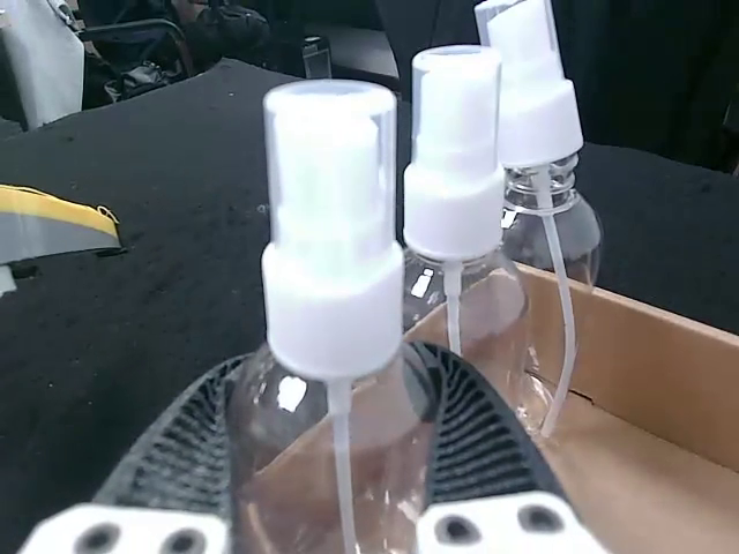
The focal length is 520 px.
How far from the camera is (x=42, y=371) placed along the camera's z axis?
25.0 cm

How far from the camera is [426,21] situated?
1.849 feet

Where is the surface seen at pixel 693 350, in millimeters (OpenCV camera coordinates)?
(112, 27, 179)

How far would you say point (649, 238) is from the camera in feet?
0.962

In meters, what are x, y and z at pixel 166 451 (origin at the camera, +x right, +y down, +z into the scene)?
(-0.034, 0.031, 0.091)

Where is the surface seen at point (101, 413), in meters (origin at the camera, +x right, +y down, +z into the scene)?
(-0.113, 0.062, 0.228)

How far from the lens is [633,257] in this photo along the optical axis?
0.282 m

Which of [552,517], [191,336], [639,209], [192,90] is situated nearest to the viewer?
[552,517]

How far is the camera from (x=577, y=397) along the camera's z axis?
0.712 ft

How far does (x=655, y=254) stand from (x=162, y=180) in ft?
1.084

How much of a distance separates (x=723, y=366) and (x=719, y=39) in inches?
19.37

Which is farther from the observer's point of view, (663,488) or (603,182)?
(603,182)

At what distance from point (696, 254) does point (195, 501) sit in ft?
0.933

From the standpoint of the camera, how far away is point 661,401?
19.4 cm

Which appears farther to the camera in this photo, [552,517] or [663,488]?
[663,488]

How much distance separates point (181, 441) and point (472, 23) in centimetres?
53.0

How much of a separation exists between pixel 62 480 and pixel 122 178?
0.257 meters

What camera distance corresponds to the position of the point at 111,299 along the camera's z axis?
28.9cm

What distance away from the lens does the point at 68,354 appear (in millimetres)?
258

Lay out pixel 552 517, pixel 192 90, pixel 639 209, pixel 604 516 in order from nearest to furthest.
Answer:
1. pixel 552 517
2. pixel 604 516
3. pixel 639 209
4. pixel 192 90

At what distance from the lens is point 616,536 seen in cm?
17.2

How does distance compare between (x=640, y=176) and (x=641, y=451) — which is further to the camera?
(x=640, y=176)
